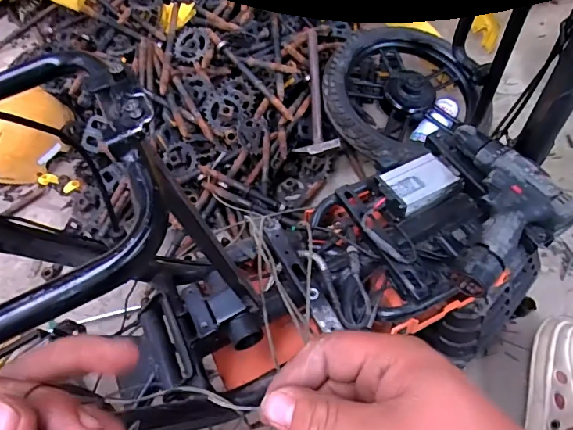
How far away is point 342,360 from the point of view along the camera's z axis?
0.221 metres

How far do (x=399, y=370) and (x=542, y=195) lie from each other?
45.9 centimetres

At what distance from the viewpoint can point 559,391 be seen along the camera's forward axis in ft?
2.336

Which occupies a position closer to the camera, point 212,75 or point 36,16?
point 212,75

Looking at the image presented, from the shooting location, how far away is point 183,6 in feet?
3.799

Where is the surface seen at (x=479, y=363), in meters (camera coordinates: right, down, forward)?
(0.361, 0.278, 0.840)

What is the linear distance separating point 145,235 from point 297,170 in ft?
2.806

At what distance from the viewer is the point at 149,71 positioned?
1.085 m

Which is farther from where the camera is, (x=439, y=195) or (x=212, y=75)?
(x=212, y=75)

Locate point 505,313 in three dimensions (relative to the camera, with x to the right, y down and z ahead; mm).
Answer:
(356, 161, 729)

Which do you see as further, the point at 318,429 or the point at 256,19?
the point at 256,19

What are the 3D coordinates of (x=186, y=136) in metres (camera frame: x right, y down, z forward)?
(-0.230, -0.181, 1.040)

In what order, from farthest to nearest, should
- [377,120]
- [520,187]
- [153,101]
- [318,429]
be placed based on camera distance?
[377,120]
[153,101]
[520,187]
[318,429]

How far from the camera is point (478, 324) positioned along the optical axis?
676mm

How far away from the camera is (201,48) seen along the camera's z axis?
3.458ft

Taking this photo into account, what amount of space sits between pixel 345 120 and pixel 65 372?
2.908 ft

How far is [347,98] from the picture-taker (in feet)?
3.466

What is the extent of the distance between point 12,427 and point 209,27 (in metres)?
1.053

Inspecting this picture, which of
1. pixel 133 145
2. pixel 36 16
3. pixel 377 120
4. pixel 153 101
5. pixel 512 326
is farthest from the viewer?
pixel 36 16

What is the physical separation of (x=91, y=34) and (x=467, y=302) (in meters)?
1.217

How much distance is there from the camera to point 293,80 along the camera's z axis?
3.550 feet

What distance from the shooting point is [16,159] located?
1.091 metres

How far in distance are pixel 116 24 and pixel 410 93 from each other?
0.794 metres
